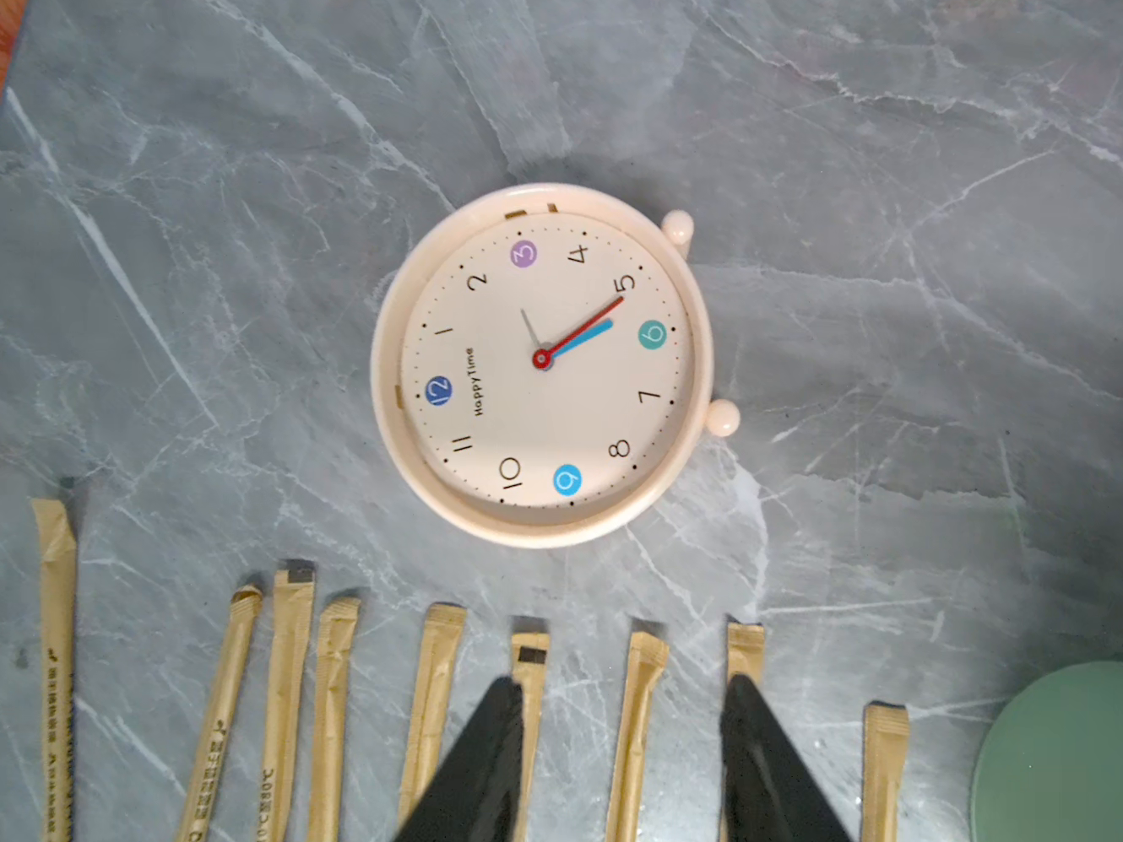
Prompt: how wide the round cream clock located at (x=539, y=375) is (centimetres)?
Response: 12

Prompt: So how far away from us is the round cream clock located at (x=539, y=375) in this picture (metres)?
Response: 0.21

